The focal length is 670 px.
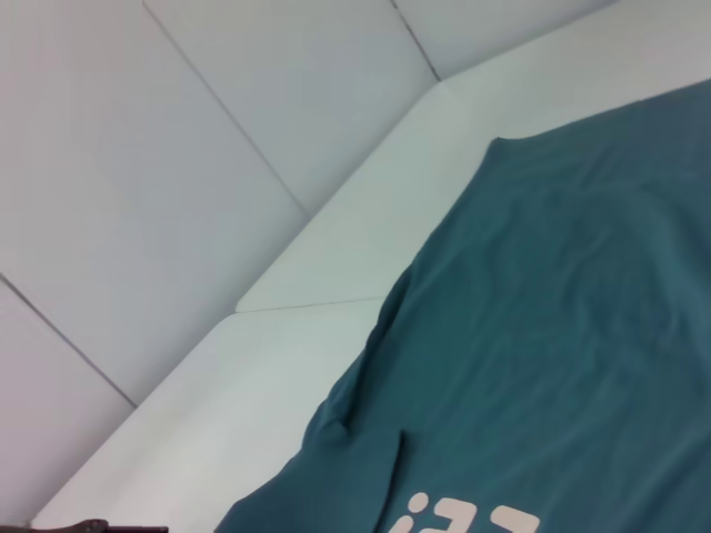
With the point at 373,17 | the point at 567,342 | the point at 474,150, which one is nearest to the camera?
the point at 567,342

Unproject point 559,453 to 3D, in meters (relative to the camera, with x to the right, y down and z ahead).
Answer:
(0.109, 0.102, 0.374)

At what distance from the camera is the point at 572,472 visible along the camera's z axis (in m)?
0.36

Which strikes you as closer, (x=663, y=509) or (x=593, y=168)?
(x=663, y=509)

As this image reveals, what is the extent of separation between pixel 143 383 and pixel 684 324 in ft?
2.37

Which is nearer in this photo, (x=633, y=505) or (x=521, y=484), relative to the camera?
(x=633, y=505)

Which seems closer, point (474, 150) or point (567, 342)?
point (567, 342)

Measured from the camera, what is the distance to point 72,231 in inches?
33.84

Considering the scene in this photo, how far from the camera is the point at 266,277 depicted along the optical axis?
0.95 m

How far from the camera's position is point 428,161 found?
90.6 cm

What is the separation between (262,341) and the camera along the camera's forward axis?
2.548 feet

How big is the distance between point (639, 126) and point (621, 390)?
0.32m

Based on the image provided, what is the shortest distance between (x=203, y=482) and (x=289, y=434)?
9.7cm

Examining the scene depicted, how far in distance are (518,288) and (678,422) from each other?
19.9 cm

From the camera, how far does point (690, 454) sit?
1.065 ft

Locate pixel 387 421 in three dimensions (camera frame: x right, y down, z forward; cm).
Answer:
(1.8, 11.1, 49.3)

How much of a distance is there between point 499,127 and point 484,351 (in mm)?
433

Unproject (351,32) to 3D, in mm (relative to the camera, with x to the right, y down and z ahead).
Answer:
(-17, -386, 1102)

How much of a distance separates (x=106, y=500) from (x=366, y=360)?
34.0cm

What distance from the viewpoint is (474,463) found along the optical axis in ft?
1.34

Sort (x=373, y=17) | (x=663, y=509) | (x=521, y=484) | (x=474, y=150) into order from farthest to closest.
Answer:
(x=373, y=17) → (x=474, y=150) → (x=521, y=484) → (x=663, y=509)

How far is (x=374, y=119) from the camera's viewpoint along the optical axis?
3.732 ft

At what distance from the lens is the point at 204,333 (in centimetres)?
96.5
